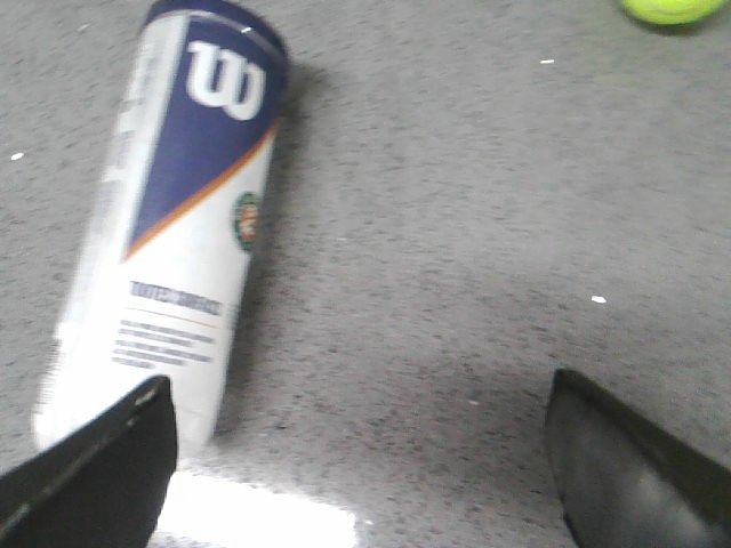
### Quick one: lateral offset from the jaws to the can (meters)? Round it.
Left by 0.09 meters

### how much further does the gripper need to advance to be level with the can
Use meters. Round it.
Approximately 0.11 meters

